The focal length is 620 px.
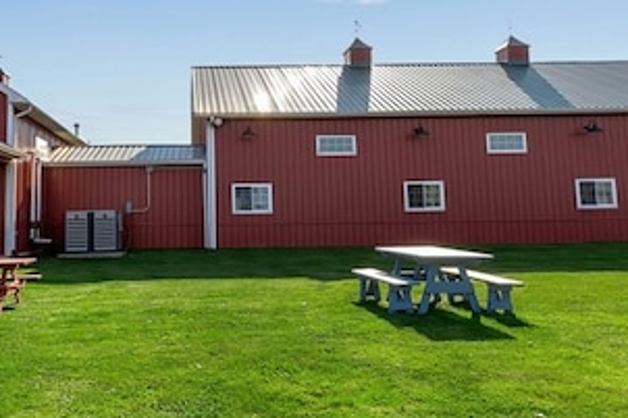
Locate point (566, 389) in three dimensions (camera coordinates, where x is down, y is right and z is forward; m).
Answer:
(1.28, 1.74, 5.04)

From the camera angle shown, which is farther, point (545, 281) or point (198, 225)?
point (198, 225)

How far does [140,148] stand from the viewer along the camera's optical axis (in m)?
18.0

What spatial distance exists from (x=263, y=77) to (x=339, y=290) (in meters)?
11.4

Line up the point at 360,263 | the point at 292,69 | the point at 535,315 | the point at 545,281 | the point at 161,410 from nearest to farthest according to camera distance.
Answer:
the point at 161,410
the point at 535,315
the point at 545,281
the point at 360,263
the point at 292,69

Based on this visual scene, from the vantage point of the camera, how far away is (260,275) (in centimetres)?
1129

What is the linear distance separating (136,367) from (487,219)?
1427cm

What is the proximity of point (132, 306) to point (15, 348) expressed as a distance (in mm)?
2400

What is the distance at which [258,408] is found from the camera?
4307mm

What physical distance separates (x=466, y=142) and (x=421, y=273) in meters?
9.63

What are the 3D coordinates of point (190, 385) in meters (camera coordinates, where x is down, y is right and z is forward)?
(1.33, -0.96, 4.70)

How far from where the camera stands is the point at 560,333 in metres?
6.97

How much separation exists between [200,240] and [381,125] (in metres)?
5.84

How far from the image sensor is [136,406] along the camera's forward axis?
4206 mm

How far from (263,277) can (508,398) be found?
6624mm

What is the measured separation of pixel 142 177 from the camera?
54.6ft

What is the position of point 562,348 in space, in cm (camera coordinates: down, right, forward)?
(124, 217, 635)

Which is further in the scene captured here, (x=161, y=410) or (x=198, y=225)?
(x=198, y=225)

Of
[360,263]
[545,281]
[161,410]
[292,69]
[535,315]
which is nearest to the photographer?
[161,410]

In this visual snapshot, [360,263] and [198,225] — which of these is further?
[198,225]

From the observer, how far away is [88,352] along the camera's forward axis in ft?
18.2

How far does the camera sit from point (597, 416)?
4519 mm

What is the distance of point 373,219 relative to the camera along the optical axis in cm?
1744
